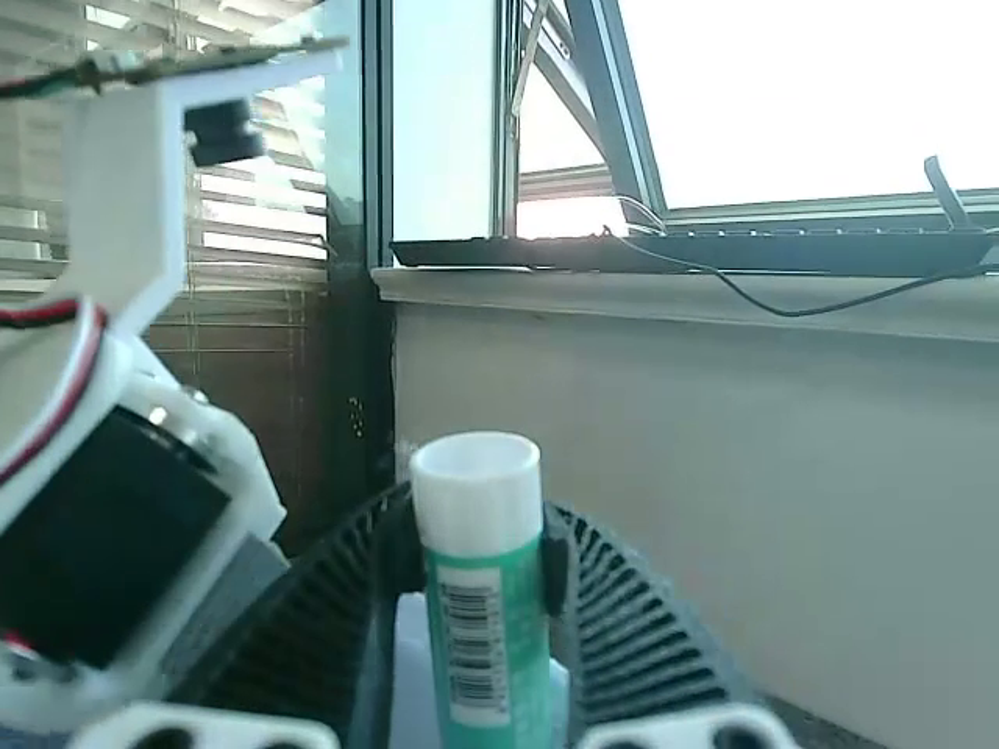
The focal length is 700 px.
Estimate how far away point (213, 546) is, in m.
0.112
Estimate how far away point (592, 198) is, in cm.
110.8
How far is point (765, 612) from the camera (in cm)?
44.5
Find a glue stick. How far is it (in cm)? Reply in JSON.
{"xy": [478, 623], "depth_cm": 11.4}
